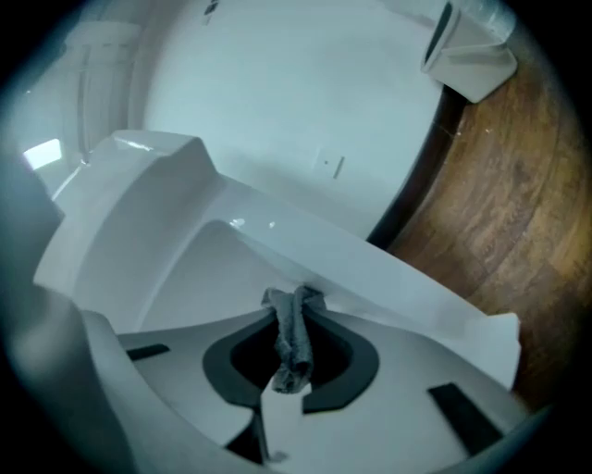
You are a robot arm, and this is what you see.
Where in the image do you see a grey cloth, and how far from the camera (in inches)?
=> (x=291, y=315), 3.6 inches
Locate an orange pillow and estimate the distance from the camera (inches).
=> I'd need a view that shows the orange pillow, and this one doesn't.
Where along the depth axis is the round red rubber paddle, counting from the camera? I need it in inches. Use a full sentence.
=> I can't find the round red rubber paddle in this picture.
Find the distance between the surface at (x=337, y=220) and the camera. I need it in inches. Use a full sentence.
=> From where the picture was taken, the surface at (x=337, y=220) is about 22.2 inches away.
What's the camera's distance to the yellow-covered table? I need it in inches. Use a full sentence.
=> There isn't a yellow-covered table in this view.
